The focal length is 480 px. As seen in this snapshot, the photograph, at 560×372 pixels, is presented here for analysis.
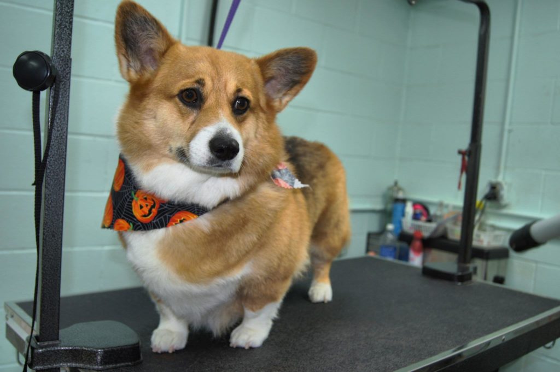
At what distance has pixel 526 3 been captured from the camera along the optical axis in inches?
101

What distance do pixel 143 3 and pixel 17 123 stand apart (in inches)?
28.4

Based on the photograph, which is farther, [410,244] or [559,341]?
[410,244]

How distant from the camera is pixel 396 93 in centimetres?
324

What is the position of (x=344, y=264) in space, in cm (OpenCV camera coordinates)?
(31, 37, 227)

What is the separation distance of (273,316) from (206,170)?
0.46m

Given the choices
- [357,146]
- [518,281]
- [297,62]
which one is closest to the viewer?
[297,62]

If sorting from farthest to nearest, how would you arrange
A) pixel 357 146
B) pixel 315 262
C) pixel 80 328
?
1. pixel 357 146
2. pixel 315 262
3. pixel 80 328

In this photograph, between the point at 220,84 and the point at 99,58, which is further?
the point at 99,58

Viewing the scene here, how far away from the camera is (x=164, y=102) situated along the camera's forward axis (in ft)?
3.70

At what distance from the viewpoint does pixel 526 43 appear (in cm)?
257

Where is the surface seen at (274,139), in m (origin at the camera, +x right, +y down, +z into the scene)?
(-0.02, -0.12, 1.27)

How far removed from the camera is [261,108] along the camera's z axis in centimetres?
129

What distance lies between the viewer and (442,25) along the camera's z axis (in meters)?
3.05

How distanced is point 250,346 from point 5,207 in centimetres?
118

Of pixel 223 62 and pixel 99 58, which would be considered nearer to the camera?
pixel 223 62

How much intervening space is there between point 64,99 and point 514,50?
2476 millimetres

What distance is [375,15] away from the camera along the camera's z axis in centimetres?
303

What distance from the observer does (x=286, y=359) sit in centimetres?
112

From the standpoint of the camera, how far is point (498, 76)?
2697 mm

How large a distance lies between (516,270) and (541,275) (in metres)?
0.13

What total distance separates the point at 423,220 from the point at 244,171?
75.3 inches

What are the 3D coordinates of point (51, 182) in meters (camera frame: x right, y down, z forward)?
(-0.42, -0.01, 0.87)
